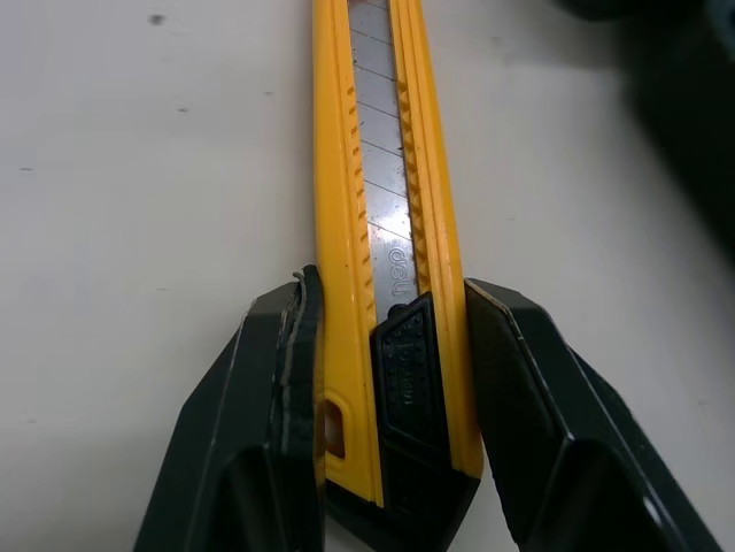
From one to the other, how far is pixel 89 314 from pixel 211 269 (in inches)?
1.10

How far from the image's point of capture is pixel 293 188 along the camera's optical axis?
10.4 cm

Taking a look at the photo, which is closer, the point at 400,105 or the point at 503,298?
the point at 503,298

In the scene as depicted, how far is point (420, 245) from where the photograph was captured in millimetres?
97

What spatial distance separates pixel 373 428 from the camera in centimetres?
8.3

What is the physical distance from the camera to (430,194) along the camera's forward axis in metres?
0.100

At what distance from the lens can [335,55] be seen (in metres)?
0.112

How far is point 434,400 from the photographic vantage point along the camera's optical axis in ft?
0.276

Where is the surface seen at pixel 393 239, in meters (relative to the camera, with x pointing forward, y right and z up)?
(0.099, 0.005, 0.008)

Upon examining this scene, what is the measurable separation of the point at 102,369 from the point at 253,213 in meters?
0.046

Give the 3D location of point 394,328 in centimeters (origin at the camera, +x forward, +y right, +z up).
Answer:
(8.9, 0.5, -1.0)

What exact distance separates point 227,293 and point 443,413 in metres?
0.051

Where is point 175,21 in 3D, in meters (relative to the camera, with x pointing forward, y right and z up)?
(0.121, -0.052, 0.068)

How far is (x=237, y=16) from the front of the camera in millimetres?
119

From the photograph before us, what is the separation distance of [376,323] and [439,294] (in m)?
0.014

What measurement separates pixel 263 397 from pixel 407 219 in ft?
0.179

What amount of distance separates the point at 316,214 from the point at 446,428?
0.052 m

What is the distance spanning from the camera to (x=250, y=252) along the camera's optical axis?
0.330ft

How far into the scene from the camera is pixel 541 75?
13.1 centimetres
